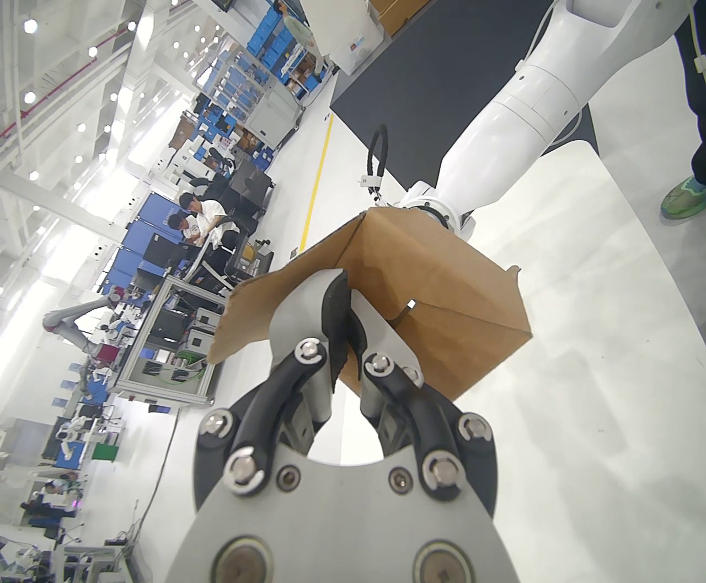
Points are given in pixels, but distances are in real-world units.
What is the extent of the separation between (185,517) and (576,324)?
331.1cm

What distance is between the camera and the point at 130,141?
604.5cm

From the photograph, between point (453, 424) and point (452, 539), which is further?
point (453, 424)

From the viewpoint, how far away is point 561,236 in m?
0.431

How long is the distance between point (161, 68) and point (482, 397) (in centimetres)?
888.0

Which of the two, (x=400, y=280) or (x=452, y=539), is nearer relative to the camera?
(x=452, y=539)

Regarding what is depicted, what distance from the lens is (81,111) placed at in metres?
5.329

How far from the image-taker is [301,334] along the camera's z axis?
10.1 centimetres

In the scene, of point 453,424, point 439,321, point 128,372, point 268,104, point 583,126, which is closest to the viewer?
point 453,424

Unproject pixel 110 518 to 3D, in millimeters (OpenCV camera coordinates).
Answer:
(-3938, 3756, 3962)

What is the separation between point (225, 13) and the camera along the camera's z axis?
16.582 feet

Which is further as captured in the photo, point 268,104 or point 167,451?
point 268,104

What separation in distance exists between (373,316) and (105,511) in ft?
23.979

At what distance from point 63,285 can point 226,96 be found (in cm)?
540.4

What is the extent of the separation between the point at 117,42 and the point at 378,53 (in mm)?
8375

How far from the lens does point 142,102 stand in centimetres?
589.7

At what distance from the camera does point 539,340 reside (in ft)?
1.307

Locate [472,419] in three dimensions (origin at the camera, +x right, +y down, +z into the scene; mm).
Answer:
(37, 36, 75)

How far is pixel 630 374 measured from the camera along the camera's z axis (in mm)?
306

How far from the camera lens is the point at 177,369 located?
270.5 centimetres

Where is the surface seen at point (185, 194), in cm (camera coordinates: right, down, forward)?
(-201.9, -127.6, 325.9)

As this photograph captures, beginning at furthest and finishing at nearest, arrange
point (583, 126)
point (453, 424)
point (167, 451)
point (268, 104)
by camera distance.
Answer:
1. point (268, 104)
2. point (167, 451)
3. point (583, 126)
4. point (453, 424)

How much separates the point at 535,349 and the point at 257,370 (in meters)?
2.316
